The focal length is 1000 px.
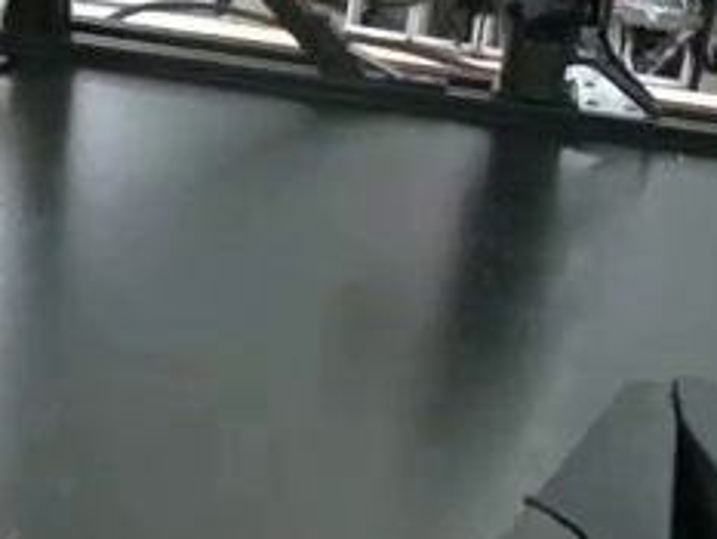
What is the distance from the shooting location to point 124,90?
2.426 feet

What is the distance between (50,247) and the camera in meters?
0.506

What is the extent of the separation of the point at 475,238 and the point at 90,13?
0.432 meters

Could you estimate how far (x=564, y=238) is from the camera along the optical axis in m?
0.560

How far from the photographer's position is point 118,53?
77.7 cm

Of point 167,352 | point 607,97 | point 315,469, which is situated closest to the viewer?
point 315,469

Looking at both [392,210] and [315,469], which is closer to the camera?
[315,469]

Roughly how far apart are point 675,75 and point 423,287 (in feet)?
6.484

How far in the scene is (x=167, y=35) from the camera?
797mm

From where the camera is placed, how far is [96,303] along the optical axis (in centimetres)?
46.3

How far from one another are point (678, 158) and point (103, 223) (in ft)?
1.315

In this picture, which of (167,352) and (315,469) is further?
(167,352)

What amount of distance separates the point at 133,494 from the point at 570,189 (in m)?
0.375

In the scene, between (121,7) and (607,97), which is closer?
(607,97)

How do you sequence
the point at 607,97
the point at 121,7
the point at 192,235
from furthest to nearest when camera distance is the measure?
the point at 121,7, the point at 607,97, the point at 192,235

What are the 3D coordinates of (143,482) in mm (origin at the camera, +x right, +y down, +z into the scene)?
(-69, 71, 355)

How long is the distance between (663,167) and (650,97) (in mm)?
72

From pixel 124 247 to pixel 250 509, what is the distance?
0.672ft

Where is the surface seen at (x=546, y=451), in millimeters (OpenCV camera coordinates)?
(72, 70, 378)

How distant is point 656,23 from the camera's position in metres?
2.192

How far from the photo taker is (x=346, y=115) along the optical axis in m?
0.735

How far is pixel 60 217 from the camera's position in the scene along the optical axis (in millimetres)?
539

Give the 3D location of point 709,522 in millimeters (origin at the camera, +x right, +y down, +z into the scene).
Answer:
(29, 21, 79)
